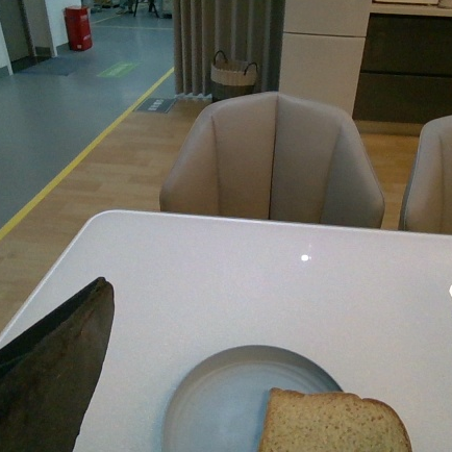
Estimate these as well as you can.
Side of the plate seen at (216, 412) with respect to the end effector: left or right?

left

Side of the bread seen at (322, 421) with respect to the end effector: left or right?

right

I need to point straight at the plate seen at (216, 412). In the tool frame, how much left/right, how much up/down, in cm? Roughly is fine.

4 cm to the left, then 35 cm down

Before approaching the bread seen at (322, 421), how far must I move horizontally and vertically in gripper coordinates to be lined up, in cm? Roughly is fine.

7 cm to the right, then 31 cm down

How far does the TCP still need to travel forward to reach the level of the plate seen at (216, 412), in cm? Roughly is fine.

20 cm

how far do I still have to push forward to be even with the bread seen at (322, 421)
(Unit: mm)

169 mm

